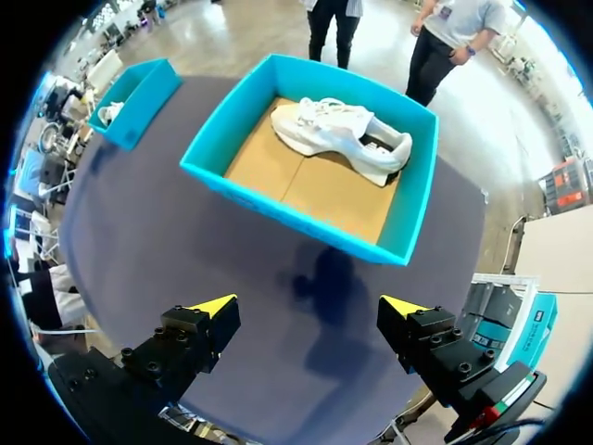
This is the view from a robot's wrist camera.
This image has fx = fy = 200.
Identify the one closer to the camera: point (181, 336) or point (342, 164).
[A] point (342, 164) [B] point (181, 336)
B
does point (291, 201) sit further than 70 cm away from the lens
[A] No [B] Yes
A
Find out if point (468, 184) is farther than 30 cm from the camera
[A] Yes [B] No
A
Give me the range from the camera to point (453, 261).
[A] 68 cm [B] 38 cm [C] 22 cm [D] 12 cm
B
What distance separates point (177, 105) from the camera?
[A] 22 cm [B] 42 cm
B
